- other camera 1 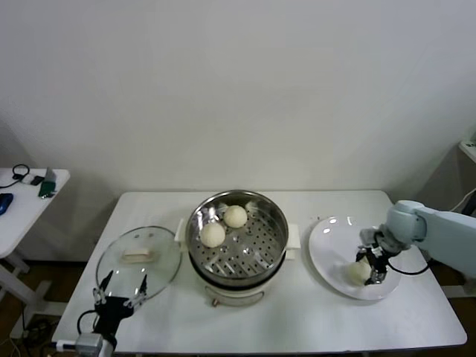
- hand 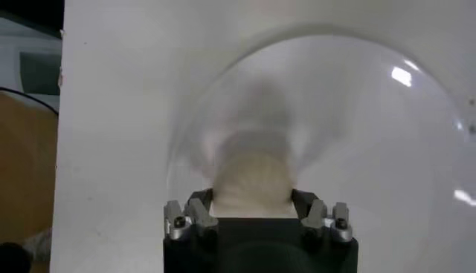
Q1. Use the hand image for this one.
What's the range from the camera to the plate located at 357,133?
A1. approximately 255 mm

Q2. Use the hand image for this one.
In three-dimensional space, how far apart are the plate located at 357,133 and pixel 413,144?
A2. approximately 57 mm

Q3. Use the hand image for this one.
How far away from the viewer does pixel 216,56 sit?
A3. approximately 253 mm

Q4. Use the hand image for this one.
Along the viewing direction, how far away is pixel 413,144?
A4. approximately 250 mm

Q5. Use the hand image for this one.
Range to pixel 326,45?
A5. approximately 230 mm

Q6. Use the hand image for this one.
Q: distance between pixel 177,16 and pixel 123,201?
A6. approximately 200 mm

